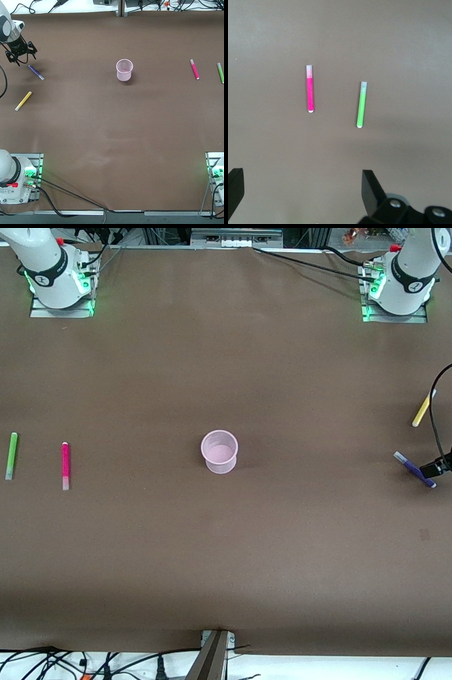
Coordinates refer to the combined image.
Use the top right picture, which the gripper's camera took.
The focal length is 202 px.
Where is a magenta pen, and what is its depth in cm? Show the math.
Position in the image: (310, 93)
Opposite edges: (308, 65), (311, 112)
Span in pixels = sqrt((311 - 308)^2 + (112 - 65)^2) = 47 px
Actual span: about 13.1 cm
Distance = focal length * actual span / span in pixels = 202 * 13.1 / 47 = 56.3 cm
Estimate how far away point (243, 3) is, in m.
0.53
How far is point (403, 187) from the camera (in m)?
0.61
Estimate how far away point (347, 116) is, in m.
0.58
